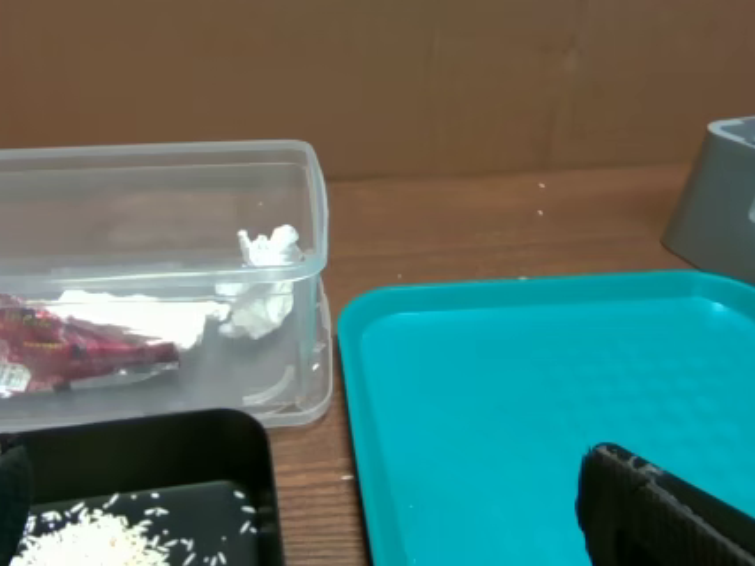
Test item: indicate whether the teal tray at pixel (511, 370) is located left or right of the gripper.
Right

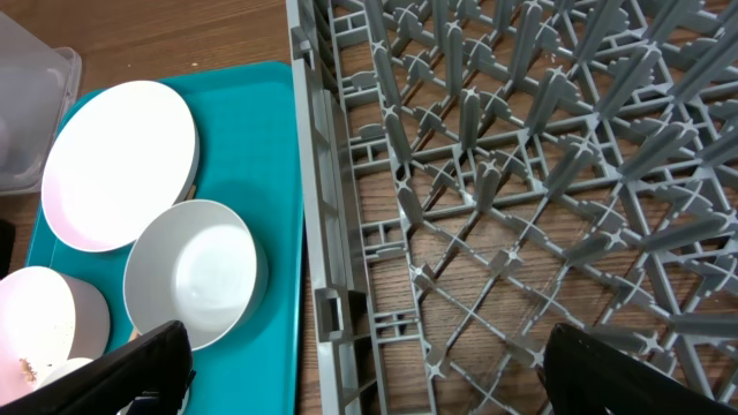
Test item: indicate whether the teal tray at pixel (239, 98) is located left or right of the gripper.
Left

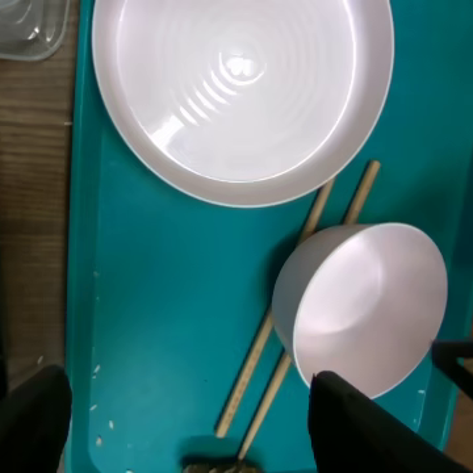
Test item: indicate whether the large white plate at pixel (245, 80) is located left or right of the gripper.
Right

